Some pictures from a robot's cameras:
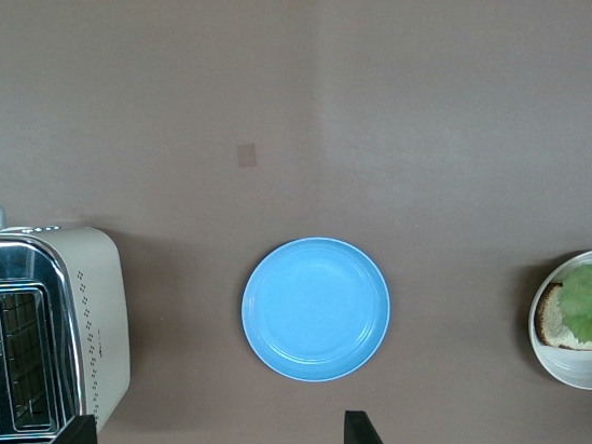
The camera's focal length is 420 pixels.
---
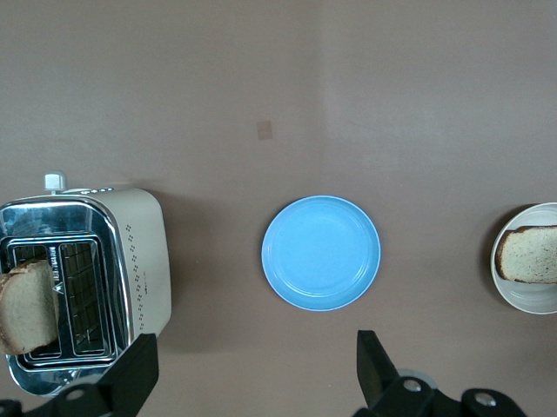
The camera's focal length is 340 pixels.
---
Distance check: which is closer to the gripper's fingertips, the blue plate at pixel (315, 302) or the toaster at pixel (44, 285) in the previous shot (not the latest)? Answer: toaster
